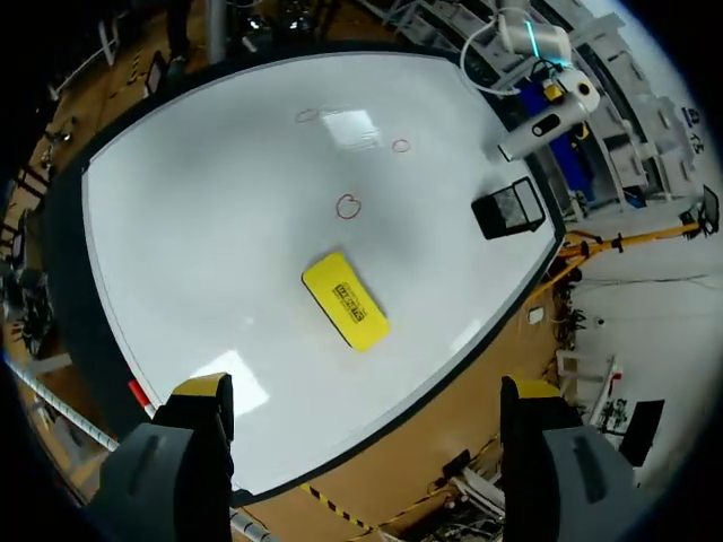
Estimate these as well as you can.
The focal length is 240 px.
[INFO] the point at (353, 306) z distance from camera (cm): 25
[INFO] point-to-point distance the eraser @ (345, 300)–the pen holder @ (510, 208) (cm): 29
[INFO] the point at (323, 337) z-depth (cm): 27
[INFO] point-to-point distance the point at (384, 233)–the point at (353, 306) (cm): 11
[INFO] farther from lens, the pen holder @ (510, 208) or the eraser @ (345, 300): pen holder
